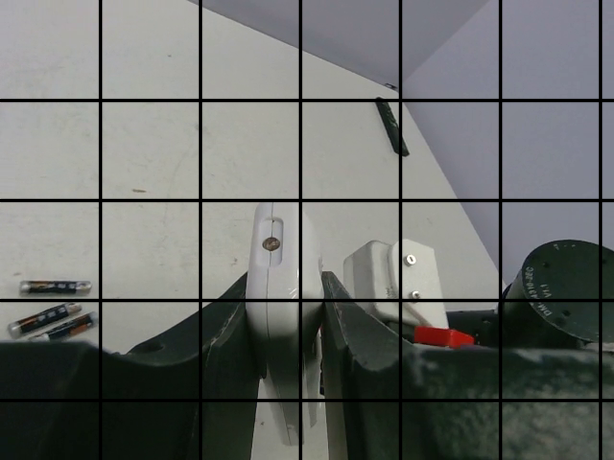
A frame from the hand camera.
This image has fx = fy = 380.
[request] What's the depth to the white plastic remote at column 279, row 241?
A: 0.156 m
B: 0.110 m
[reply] B
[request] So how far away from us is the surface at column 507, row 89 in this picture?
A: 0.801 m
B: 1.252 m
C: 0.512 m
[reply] A
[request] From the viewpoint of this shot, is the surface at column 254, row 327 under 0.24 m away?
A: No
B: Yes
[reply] B
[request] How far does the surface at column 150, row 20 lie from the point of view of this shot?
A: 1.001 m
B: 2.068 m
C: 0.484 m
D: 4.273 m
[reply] C
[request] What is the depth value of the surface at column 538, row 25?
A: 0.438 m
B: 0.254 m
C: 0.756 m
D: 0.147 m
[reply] C
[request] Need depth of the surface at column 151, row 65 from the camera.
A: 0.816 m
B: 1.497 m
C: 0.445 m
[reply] C
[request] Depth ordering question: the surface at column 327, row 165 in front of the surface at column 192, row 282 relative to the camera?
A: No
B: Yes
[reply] A
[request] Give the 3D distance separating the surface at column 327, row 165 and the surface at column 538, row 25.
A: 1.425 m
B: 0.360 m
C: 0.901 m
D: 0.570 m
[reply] D
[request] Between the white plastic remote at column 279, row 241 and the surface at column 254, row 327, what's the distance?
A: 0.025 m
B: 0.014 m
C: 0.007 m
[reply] A
